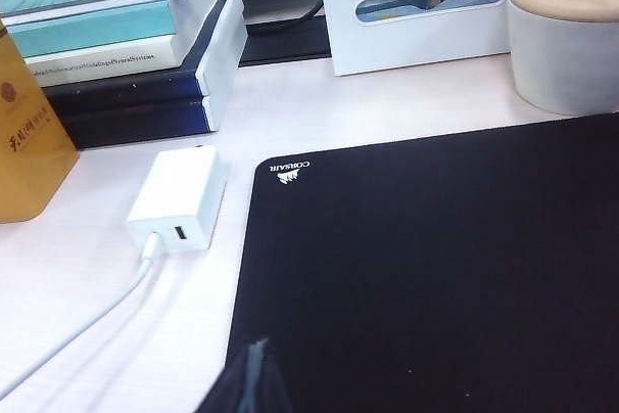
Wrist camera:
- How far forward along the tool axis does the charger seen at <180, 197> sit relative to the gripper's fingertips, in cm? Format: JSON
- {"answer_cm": 17.1}
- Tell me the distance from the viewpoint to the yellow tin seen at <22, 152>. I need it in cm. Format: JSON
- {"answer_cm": 33.7}
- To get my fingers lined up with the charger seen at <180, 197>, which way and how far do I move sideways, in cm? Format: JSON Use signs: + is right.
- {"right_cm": -6.7}
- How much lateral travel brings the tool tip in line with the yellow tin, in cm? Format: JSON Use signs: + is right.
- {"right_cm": -19.5}
